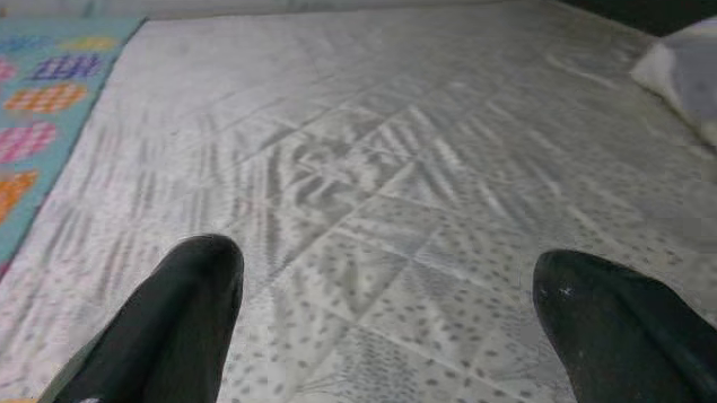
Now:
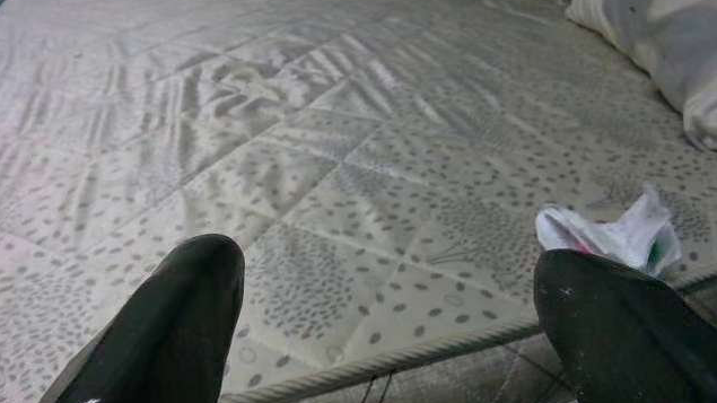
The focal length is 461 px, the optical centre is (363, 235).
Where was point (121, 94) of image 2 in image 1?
[213, 176]
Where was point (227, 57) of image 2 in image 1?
[303, 133]
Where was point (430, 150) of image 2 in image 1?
[494, 248]
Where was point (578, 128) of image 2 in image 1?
[641, 223]
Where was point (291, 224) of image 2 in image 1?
[367, 328]
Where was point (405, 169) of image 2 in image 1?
[470, 271]
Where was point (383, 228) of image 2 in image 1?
[450, 338]
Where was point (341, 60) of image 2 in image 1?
[408, 137]
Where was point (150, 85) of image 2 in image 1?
[238, 166]
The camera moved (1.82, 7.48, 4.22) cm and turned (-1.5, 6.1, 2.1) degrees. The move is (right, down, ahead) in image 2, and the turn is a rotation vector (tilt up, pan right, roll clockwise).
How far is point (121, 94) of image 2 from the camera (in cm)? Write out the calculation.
Match in image 1: (213, 176)
Lens distortion: small
Corrected for the turn = (213, 176) rotated by (1.5, -6.1, -2.1) degrees = (153, 168)
Parallax in y = 168 − 94 = 74 px
Pixels from centre = 168 − 235 = -67 px
Depth = (focal length × move down − pixels from centre × move ahead) / parallax = (461 × 7.48 − (-67) × 4.22) / 74 = (3448.28 − (-282.74)) / 74 = 3731.02 / 74 = 50.4 cm
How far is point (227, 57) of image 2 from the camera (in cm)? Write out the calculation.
Match in image 1: (303, 133)
Lens distortion: small
Corrected for the turn = (303, 133) rotated by (1.5, -6.1, -2.1) degrees = (248, 121)
Parallax in y = 121 − 57 = 64 px
Pixels from centre = 121 − 235 = -114 px
Depth = (focal length × move down − pixels from centre × move ahead) / parallax = (461 × 7.48 − (-114) × 4.22) / 64 = (3448.28 − (-481.08)) / 64 = 3929.36 / 64 = 61.4 cm
